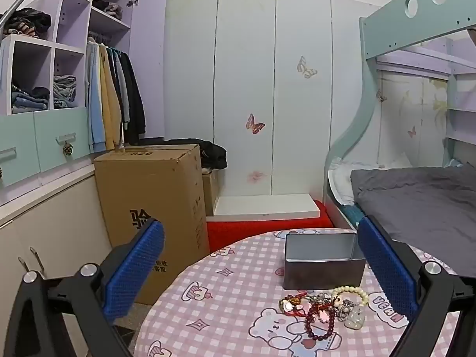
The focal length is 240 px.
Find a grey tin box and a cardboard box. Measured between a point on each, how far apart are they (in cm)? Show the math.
Grey tin box: at (336, 261), depth: about 35.1 cm
Cardboard box: at (210, 178), depth: about 132.8 cm
Offset across the image: about 40.4 cm
Depth offset = 132.8 - 35.1 = 97.7 cm
Distance = sqrt(offset across the image^2 + depth offset^2) = sqrt(40.4^2 + 97.7^2) = 105.7 cm
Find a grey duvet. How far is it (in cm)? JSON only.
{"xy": [430, 208], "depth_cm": 100.3}
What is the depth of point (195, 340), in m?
0.253
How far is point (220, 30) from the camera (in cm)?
144.9
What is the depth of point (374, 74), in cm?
150.6
